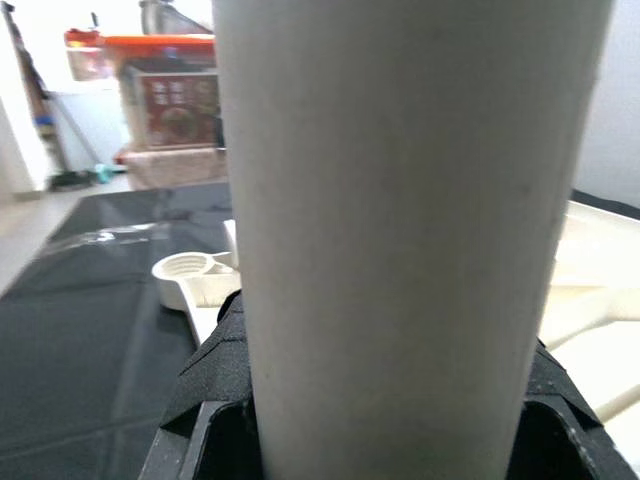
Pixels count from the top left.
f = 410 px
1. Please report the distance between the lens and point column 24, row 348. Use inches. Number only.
13.3
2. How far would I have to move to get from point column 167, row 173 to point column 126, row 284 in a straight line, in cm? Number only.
72.3
